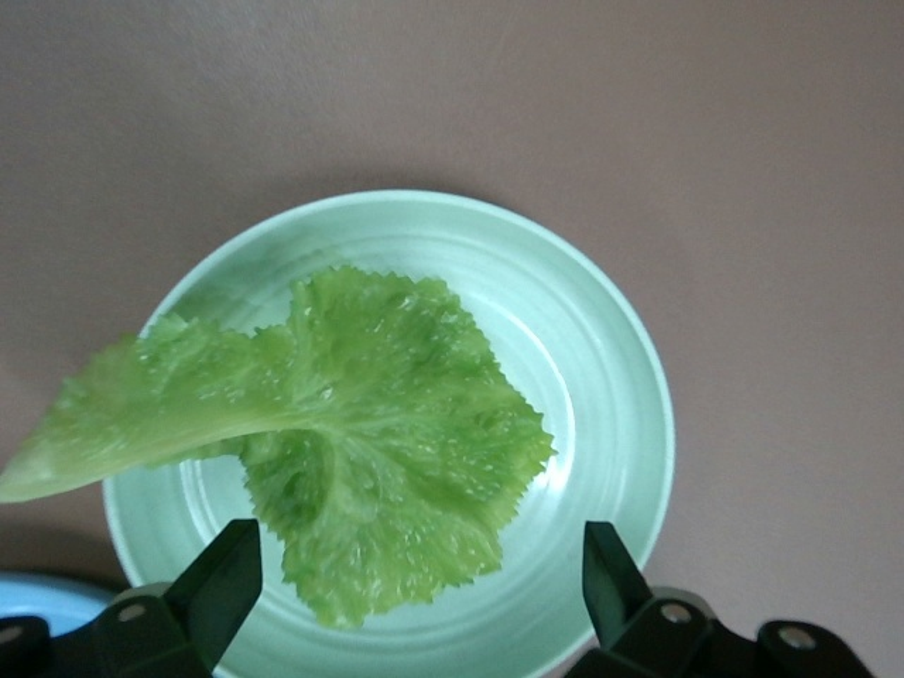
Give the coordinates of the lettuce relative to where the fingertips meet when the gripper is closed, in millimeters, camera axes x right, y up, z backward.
[-18, 35, -28]

